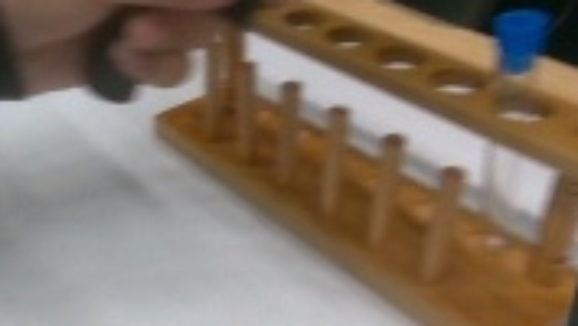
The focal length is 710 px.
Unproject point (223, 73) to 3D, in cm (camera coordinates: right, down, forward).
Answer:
(-3.7, -4.8, 39.0)

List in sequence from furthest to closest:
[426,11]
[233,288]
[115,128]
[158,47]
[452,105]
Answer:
[115,128]
[233,288]
[452,105]
[158,47]
[426,11]

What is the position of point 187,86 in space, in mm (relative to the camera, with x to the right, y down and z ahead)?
(-72, -54, 497)

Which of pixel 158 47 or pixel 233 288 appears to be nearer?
pixel 158 47

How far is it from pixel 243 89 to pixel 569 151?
16.1cm

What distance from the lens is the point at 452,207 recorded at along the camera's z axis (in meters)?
0.295

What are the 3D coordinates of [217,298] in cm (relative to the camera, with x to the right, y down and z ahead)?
(-3.3, 6.2, 32.4)

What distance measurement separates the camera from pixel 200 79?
1.662 ft

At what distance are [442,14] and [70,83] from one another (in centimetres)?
15.6

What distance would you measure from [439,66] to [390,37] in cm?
3.4

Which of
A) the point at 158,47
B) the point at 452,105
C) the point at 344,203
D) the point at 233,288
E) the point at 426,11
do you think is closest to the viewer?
the point at 426,11

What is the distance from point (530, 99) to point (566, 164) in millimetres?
37

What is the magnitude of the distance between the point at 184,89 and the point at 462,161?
0.186 metres

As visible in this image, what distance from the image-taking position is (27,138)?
0.430m

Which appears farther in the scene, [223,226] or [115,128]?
[115,128]

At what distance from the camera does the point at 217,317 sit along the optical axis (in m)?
0.313

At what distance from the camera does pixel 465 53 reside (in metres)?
0.591

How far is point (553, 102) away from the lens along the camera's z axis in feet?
1.012

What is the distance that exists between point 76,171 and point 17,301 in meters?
0.110

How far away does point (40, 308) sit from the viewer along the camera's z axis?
309mm

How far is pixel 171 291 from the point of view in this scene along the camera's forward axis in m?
0.324

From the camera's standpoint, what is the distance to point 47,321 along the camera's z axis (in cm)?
30.2

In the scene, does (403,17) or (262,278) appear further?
(403,17)
